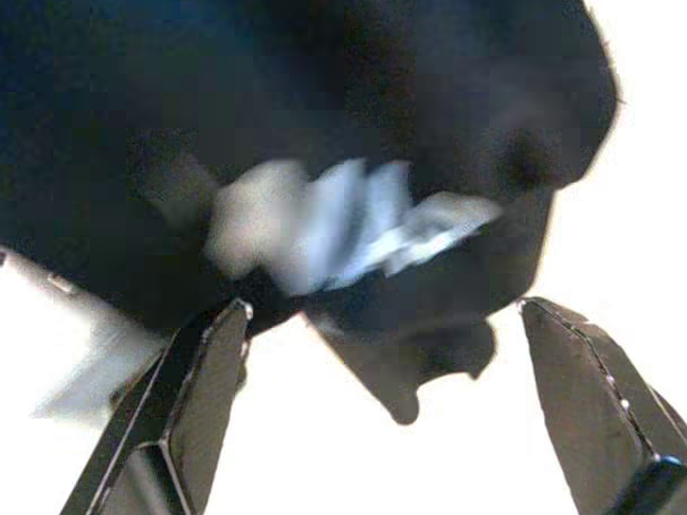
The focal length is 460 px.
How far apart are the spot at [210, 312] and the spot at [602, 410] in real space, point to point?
7.6 centimeters.
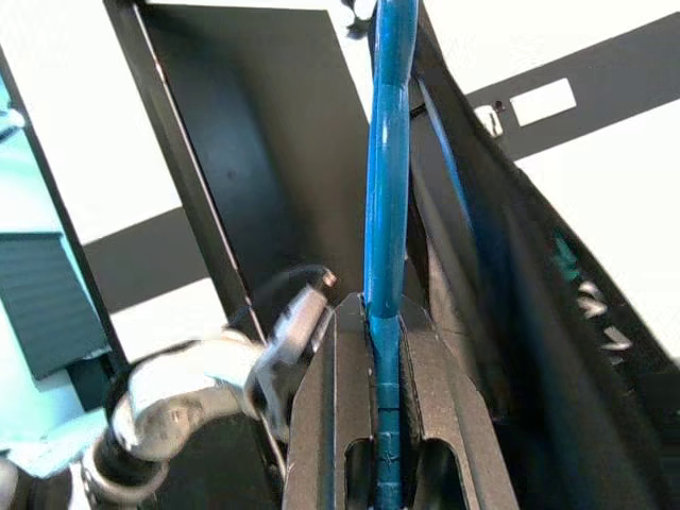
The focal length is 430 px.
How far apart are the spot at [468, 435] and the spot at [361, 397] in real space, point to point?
1.8 centimeters.
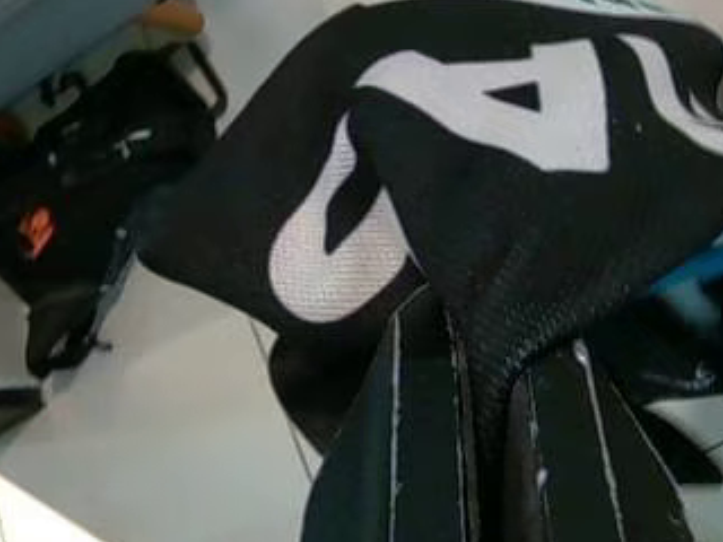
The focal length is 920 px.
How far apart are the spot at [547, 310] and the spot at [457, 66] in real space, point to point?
5.6 centimeters.
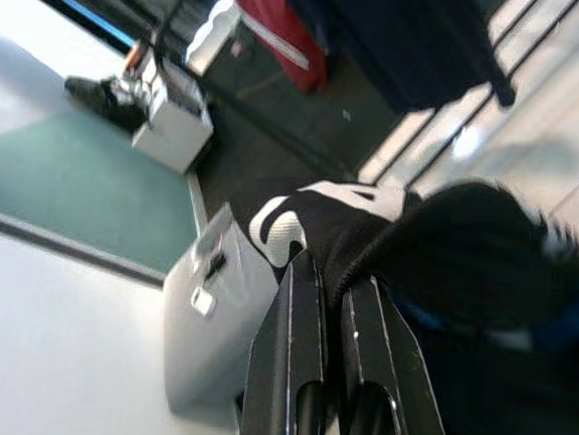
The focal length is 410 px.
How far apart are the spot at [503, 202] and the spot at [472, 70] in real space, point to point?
88.7 centimeters.
